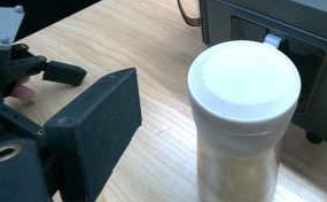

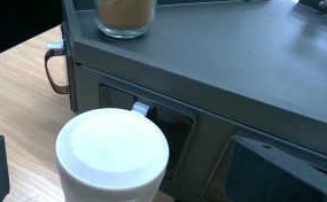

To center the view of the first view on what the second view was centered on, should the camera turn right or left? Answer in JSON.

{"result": "right"}

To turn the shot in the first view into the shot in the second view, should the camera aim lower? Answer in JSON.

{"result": "no"}

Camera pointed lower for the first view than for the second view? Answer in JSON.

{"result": "yes"}

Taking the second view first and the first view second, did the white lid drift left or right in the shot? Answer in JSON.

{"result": "right"}

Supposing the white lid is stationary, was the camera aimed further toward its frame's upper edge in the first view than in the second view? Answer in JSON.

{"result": "no"}

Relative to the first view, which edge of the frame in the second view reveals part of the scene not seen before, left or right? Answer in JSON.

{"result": "right"}

